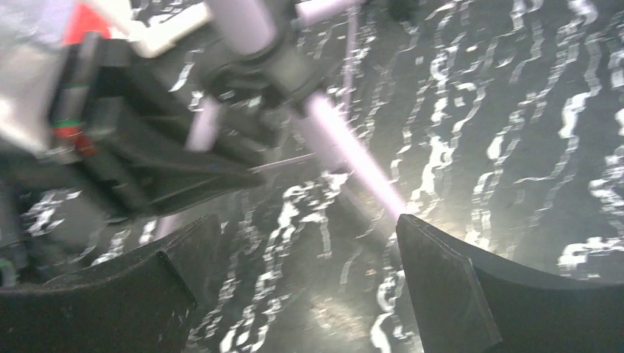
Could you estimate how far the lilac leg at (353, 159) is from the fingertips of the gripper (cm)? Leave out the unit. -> 4.2
